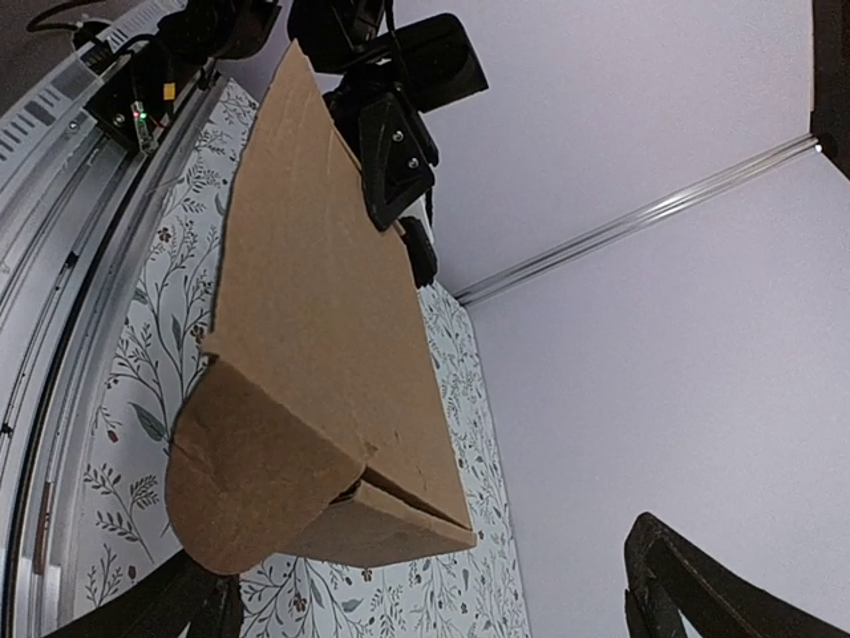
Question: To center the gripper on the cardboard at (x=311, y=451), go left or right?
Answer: Left, judging by the image.

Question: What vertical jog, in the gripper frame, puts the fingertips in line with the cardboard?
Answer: 3.1 centimetres up.

